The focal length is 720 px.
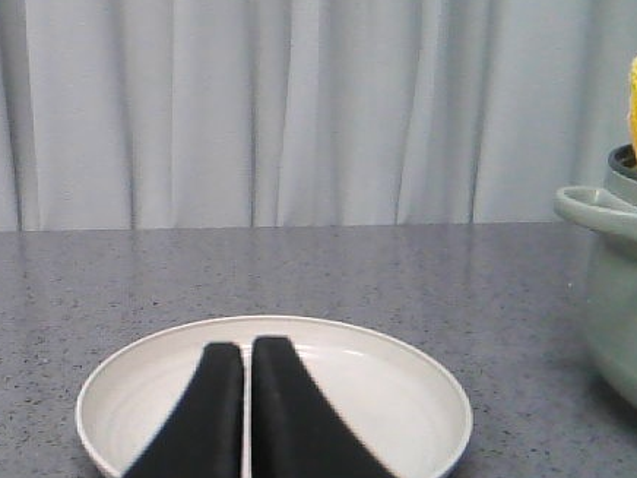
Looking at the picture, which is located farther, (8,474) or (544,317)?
(544,317)

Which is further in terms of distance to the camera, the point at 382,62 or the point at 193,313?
the point at 382,62

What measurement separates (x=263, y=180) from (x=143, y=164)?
130mm

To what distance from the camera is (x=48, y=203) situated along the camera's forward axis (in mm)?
742

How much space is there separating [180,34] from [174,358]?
39.4 centimetres

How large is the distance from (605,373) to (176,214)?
0.474 m

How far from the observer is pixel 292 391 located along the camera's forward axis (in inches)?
3.89

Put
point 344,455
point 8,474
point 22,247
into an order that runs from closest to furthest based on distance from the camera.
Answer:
point 344,455 < point 8,474 < point 22,247

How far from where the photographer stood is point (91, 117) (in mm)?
724

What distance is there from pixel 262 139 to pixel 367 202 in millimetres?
133

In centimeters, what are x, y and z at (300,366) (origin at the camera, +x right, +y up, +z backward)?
(-0.3, -1.9, -10.7)

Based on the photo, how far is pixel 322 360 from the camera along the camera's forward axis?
0.445 meters

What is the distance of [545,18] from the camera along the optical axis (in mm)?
761

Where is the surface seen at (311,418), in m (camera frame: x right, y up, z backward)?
(-0.001, -0.022, -0.092)

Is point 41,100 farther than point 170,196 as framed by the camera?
No

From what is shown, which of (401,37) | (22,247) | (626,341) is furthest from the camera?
(401,37)

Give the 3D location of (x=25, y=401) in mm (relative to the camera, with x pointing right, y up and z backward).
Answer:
(-169, -94, -411)

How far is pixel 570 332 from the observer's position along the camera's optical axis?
0.527 meters

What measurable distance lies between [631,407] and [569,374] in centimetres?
4.2

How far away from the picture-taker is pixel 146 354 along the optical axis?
0.422m

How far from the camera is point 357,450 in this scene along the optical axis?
0.280ft

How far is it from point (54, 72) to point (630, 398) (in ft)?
1.893

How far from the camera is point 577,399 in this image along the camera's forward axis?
43.7 cm
